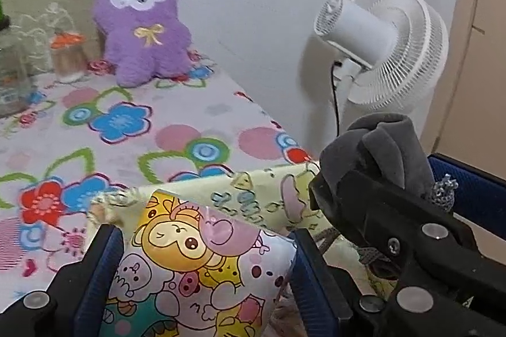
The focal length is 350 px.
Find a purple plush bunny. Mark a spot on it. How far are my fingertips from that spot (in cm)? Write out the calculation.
Where the fingertips would meet: at (200, 234), depth ~ 13.1 cm
Purple plush bunny: at (139, 22), depth ~ 49.7 cm
Forward = object depth - fingertip depth = 49.7 - 13.1 = 36.6 cm
Right of the fingertips ~ -9.1 cm
Down from the fingertips ~ -21.1 cm
Straight-line distance = sqrt(forward**2 + right**2 + down**2) = sqrt(36.6**2 + (-9.1)**2 + (-21.1)**2) = 43.2 cm
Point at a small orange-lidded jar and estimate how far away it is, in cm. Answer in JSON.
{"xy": [68, 59], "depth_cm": 52.8}
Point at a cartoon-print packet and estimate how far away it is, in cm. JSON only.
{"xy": [197, 285], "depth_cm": 9.3}
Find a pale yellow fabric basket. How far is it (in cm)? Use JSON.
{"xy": [255, 193], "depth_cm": 21.1}
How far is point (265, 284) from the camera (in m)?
0.093
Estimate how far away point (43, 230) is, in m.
0.301
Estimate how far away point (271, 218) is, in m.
0.222
